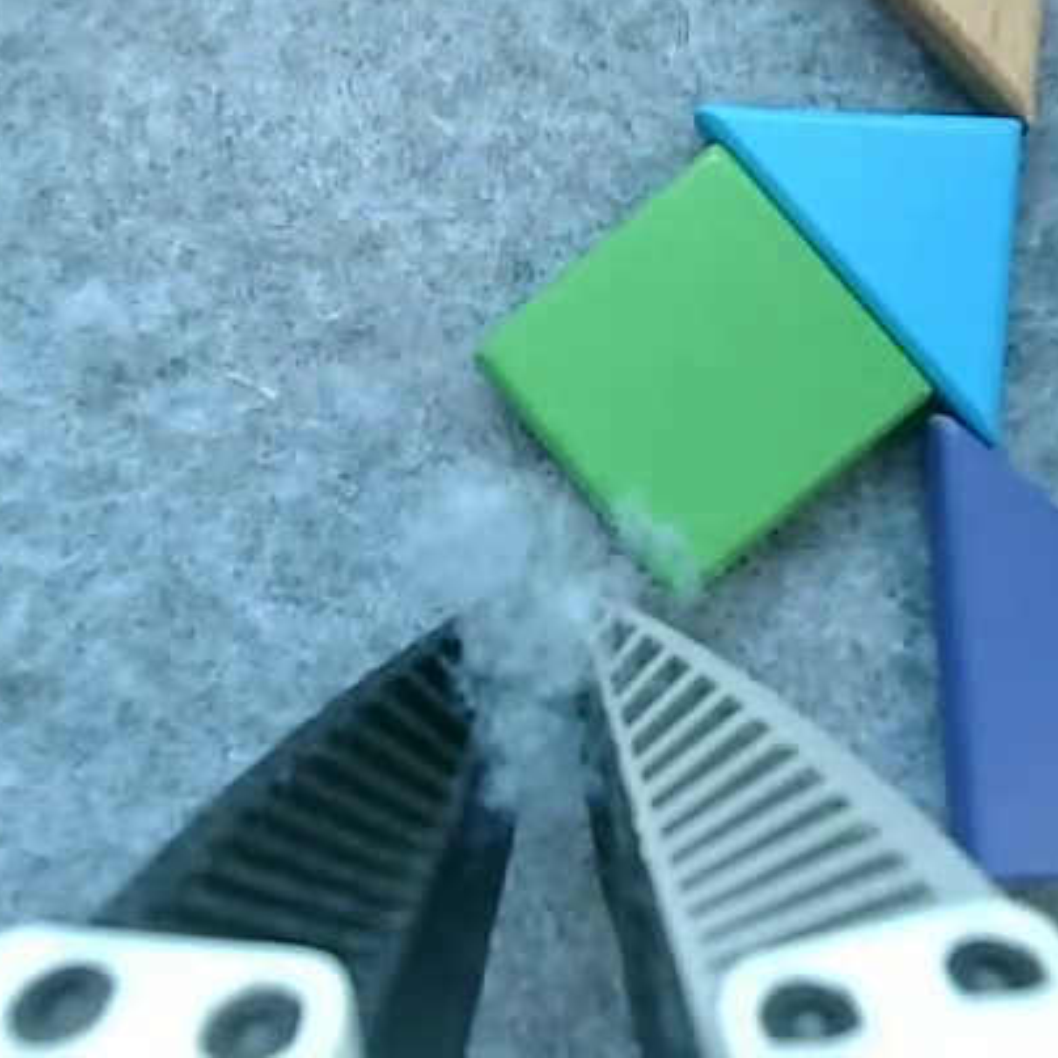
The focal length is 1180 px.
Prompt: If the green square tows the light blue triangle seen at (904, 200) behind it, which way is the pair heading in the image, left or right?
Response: left

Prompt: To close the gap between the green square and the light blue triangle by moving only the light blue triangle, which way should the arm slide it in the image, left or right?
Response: left

